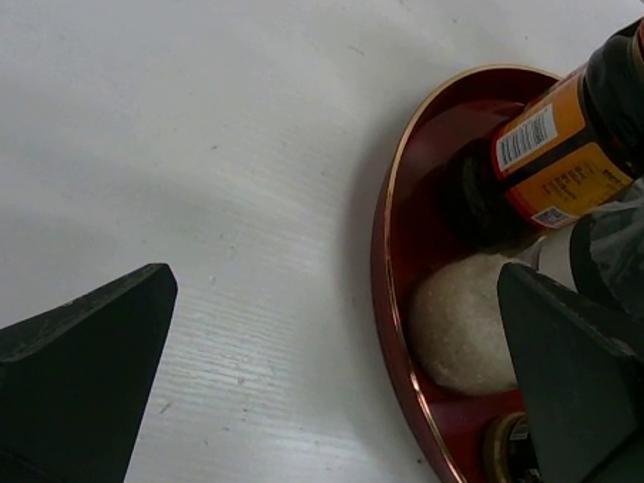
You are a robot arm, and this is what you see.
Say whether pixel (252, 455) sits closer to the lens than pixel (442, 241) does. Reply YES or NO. YES
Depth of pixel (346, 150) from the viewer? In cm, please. 28.3
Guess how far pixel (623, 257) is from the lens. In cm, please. 16.4
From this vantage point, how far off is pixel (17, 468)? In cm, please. 8.6
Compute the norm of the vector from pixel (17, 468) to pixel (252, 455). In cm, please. 13.4
